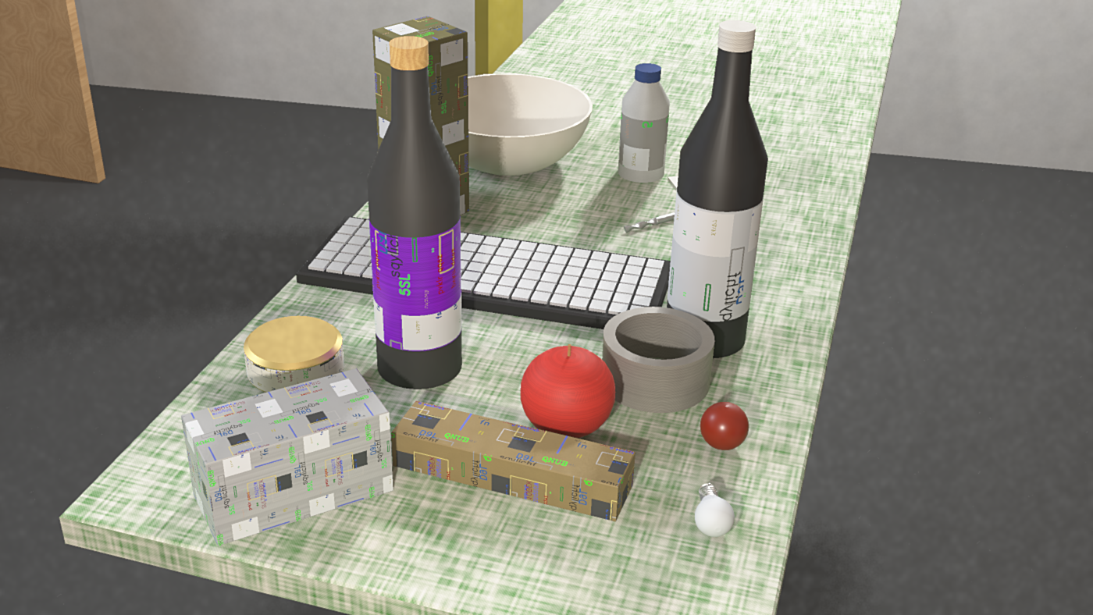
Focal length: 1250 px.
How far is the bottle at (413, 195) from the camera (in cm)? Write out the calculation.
Actual size ≈ 30.6 cm
Edge pixels: (410, 36), (417, 388)
Apparent size = √((417 - 410)² + (388 - 36)²) = 352 px
Depth = focal length · actual size / apparent size = 1250 · 30.6 / 352 = 108.7 cm
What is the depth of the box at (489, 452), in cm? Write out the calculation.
Actual size ≈ 19.1 cm
Edge pixels: (394, 429), (630, 488)
Apparent size = √((630 - 394)² + (488 - 429)²) = 243 px
Depth = focal length · actual size / apparent size = 1250 · 19.1 / 243 = 98.3 cm
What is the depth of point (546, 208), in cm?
140.1
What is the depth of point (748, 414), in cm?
107.4
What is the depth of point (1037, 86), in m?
3.44
